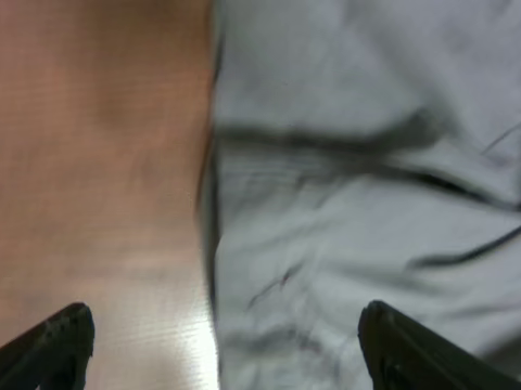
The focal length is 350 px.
Would a move to the left bring the gripper in line with the grey cloth at (407, 82)? Answer in JSON.
Answer:
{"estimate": false}
Tell me how far into the scene the grey cloth at (407, 82) sits, measured from the camera. I need it in m. Answer in JSON.
Answer:
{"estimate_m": 0.256}
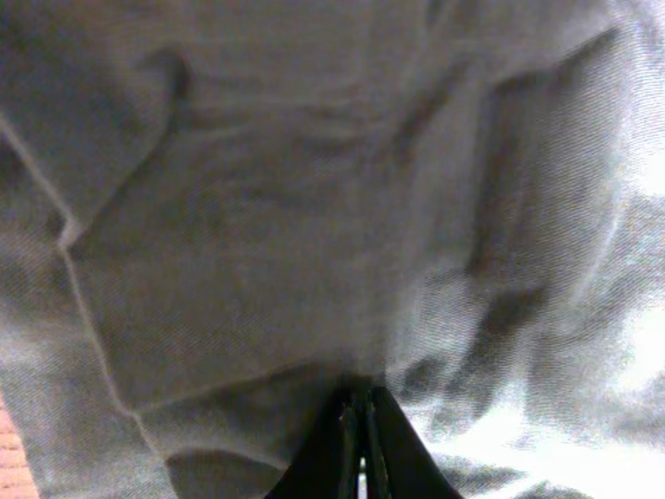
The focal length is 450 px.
Would a move to the left bring the gripper in line with the grey cloth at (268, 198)? Answer in JSON.
Answer:
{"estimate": true}
Tell me how far into the scene the grey cloth sits, measured from the camera. I need it in m. Answer in JSON.
Answer:
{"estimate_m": 0.081}
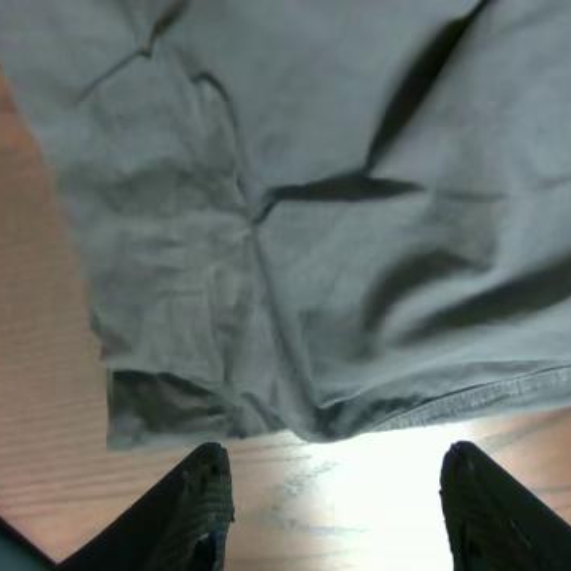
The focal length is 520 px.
Would a move to the left bring the gripper in line with the grey cloth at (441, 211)? Answer in JSON.
Answer:
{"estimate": false}
Tell me how far into the scene the grey cloth sits, measured from the camera. I need it in m. Answer in JSON.
Answer:
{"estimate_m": 0.223}
